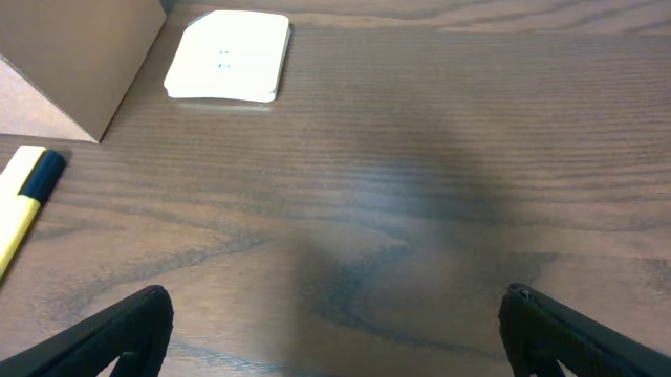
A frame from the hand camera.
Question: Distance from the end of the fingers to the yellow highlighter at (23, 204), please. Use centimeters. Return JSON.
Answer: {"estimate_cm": 21.1}

